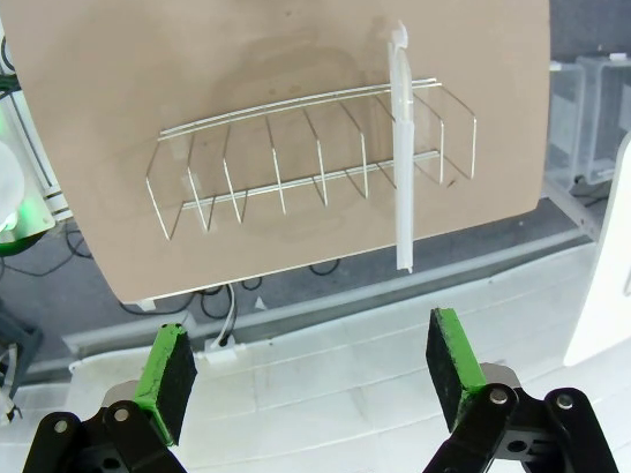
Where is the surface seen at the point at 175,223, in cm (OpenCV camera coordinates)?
(-16.4, -1.5, 47.5)

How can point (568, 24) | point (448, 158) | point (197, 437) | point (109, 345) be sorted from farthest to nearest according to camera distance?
point (109, 345) → point (197, 437) → point (568, 24) → point (448, 158)

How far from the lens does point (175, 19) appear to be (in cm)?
35.4

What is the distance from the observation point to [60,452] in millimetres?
80

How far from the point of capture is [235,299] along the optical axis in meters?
1.746

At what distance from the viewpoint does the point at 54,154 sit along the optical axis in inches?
15.96

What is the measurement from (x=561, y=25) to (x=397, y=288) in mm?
1271

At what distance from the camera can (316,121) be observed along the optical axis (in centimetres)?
42.9

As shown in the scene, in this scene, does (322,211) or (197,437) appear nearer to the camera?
(322,211)

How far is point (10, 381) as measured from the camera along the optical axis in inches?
54.94

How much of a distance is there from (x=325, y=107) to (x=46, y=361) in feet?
6.877

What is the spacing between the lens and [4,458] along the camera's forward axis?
144.7 centimetres

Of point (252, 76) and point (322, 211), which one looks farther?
point (322, 211)

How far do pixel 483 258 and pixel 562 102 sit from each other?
792 mm

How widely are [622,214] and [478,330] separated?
44.37 inches

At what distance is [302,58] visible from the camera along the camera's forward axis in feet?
1.286

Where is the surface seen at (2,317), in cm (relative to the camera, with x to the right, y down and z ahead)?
(-149.5, 38.9, 158.8)
